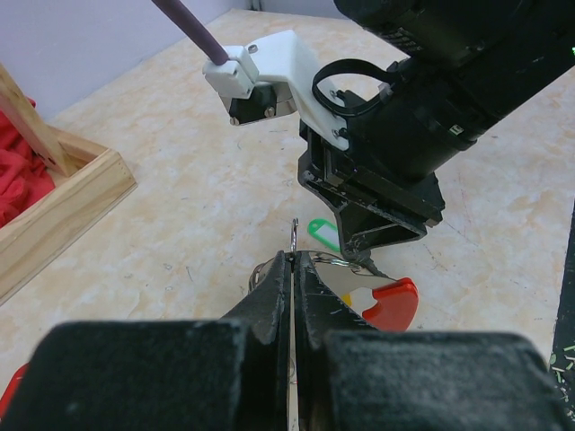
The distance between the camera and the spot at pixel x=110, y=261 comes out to 34.7 centimeters.
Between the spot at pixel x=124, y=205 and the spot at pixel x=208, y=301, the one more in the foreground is the spot at pixel x=208, y=301.
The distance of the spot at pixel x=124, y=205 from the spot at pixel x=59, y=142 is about 11.5 centimeters.
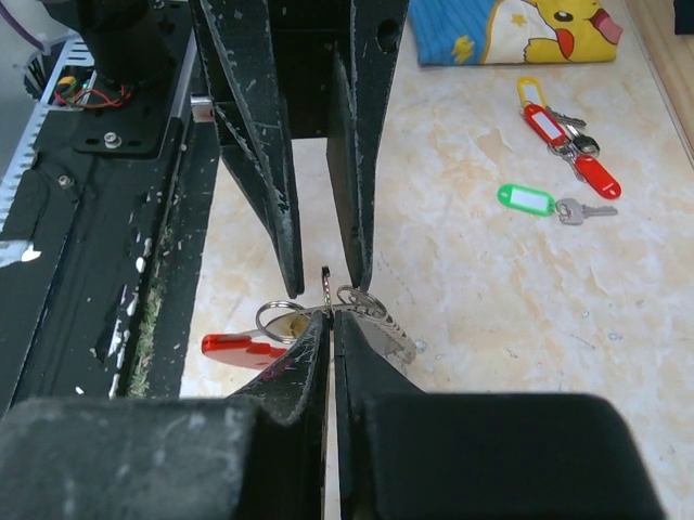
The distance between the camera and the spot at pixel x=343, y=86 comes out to 13.6 centimeters.
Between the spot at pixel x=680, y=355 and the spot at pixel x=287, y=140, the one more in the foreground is the spot at pixel x=287, y=140.
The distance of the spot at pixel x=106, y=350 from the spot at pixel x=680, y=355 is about 40.9 centimeters.
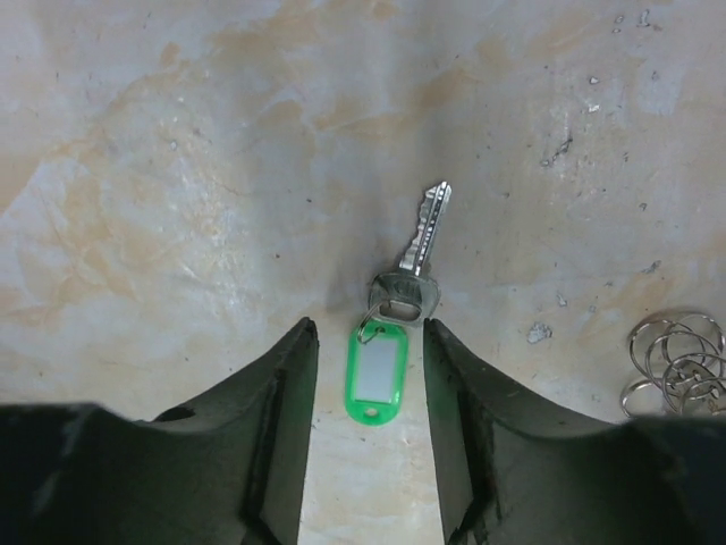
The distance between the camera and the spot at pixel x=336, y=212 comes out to 14.7 centimeters.
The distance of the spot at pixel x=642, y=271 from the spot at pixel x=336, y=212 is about 10.6 centimeters.
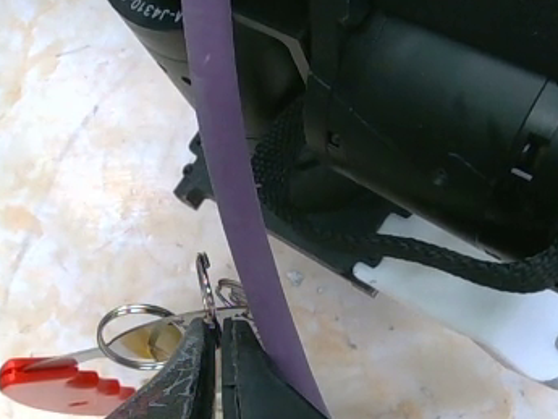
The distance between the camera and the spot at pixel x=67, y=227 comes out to 31.4 centimeters.
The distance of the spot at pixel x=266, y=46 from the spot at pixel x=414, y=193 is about 4.6 centimeters.
